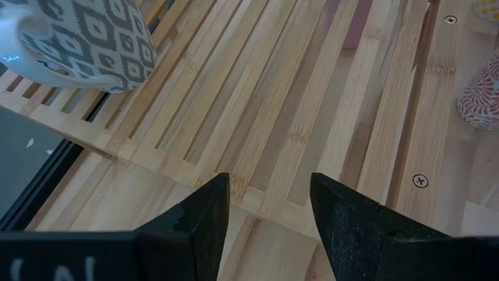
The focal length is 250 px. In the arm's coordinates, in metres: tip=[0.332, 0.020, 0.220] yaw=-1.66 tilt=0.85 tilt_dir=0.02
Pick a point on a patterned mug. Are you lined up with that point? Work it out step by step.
Patterned mug: at (479, 98)
Spot straight below the gripper: (279, 216)
Offset right in the picture ≈ 0.242 m
Offset up in the picture ≈ 0.153 m
Picture right, in the arm's axes = (cos(yaw), sin(yaw)) = (cos(-1.66), sin(-1.66)) = (-0.089, -0.996)
Picture up, in the arm's axes = (-sin(yaw), cos(yaw)) = (0.996, -0.089)
Move = offset right × picture right + offset up × picture up = 0.242 × (-0.089, -0.996) + 0.153 × (0.996, -0.089) = (0.131, -0.255) m
New position = tip + move = (0.332, 0.020) + (0.131, -0.255) = (0.463, -0.235) m
Distance to move = √(0.131² + (-0.255)²) = 0.287 m
Lined up (within 0.02 m)? 0.287 ≥ 0.02, so no
